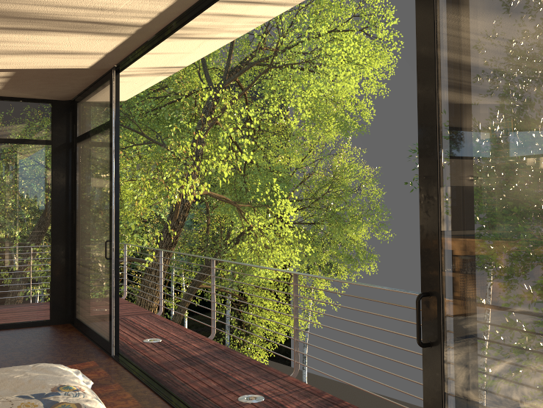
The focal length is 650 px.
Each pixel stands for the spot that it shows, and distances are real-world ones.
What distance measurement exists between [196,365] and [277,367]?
4656 centimetres

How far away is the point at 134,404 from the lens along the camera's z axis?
14.0 feet

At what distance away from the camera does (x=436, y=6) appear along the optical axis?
1991 millimetres

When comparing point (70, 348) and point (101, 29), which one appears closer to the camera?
point (101, 29)

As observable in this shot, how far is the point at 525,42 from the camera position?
1.69 m

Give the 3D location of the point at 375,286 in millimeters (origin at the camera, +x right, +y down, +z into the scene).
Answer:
(645, 511, 4058)

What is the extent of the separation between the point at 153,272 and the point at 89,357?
5.11 metres

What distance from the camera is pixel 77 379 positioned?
8.91 ft

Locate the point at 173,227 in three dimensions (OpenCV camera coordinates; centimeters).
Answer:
(-166, 39, 1106)

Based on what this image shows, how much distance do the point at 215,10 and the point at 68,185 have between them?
3.87 meters

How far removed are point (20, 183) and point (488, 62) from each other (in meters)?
6.25

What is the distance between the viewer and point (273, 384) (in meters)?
4.69

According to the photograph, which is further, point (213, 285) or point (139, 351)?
point (213, 285)

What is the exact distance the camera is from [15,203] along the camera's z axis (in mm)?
7060

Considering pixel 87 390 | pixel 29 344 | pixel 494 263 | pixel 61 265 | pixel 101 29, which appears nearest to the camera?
pixel 494 263

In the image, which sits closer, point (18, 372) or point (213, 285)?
point (18, 372)

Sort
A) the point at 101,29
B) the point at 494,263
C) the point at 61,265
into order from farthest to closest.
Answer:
the point at 61,265 → the point at 101,29 → the point at 494,263

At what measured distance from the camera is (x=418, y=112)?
206cm

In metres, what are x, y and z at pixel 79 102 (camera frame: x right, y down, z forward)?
(-2.05, -1.09, 6.94)

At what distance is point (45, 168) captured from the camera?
721 cm

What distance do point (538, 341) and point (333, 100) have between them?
1446cm

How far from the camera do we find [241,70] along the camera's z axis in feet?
45.6

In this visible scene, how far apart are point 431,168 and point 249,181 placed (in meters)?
13.2
